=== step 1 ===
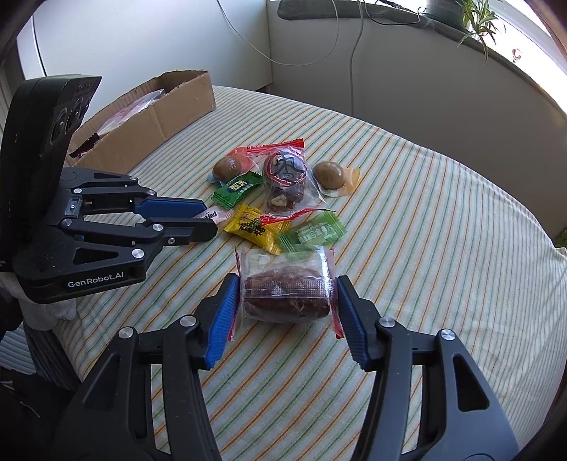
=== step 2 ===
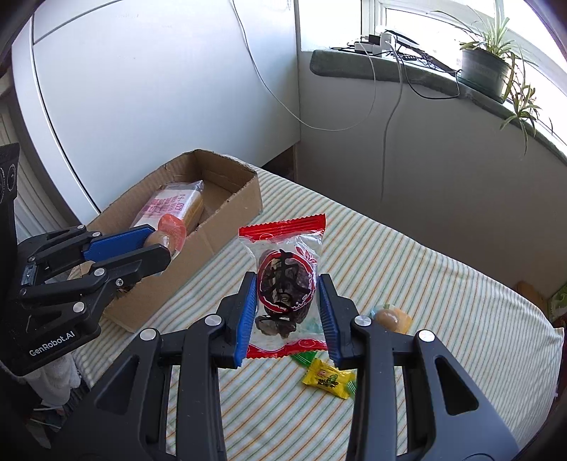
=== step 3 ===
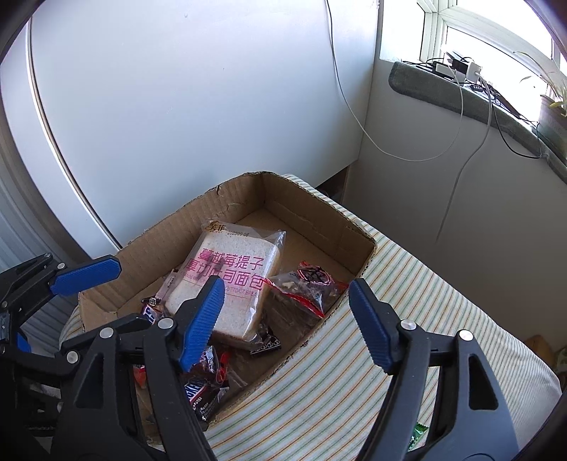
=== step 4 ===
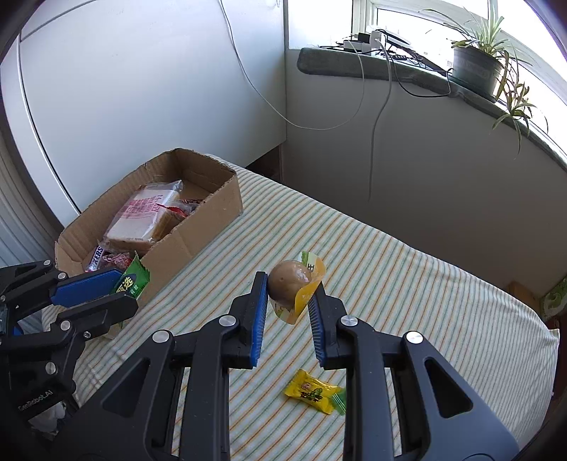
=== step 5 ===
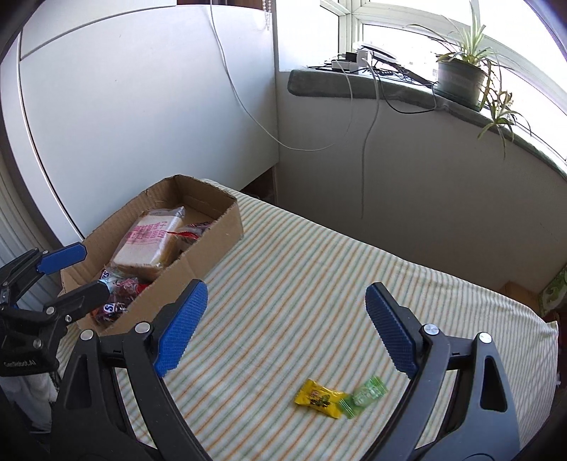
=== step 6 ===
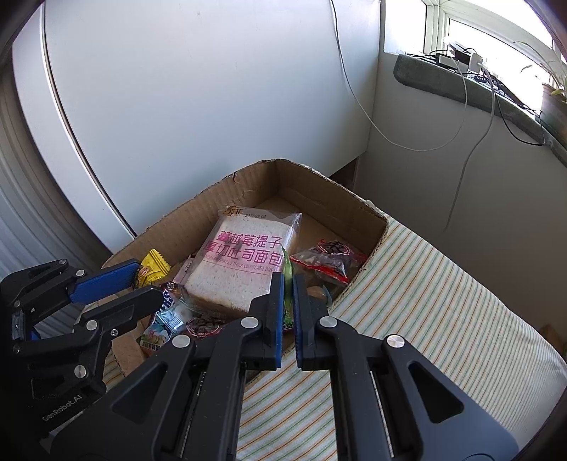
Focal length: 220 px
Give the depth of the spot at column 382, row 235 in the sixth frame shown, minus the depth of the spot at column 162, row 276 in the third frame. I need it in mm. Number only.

-42

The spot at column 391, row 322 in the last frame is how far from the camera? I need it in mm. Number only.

181

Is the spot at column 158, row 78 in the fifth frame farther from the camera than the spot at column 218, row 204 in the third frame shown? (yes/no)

yes

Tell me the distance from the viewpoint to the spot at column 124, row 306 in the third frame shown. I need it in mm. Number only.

187

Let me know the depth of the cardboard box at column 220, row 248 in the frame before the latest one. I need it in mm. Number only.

268

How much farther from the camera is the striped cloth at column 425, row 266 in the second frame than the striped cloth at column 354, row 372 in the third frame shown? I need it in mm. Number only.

72

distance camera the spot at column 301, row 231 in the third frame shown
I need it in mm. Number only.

257

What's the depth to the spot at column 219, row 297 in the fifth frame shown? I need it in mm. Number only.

240

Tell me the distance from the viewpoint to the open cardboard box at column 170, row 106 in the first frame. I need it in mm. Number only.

218

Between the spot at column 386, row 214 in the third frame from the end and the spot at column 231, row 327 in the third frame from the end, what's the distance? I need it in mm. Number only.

637

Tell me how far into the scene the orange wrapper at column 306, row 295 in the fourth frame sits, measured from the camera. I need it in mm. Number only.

91

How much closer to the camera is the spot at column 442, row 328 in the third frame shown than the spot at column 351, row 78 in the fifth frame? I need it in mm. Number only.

264

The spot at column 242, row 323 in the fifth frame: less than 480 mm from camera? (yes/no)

yes

